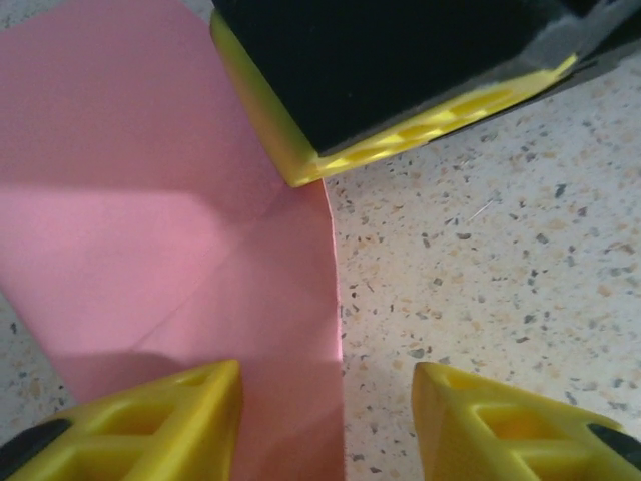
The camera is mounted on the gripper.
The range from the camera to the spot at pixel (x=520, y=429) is 72 millimeters.
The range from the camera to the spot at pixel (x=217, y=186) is 139 millimeters.
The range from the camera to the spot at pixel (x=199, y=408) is 70 millimeters.
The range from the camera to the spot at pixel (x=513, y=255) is 117 millimeters.
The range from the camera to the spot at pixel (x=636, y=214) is 116 millimeters.
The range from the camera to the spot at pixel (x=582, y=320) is 108 millimeters.
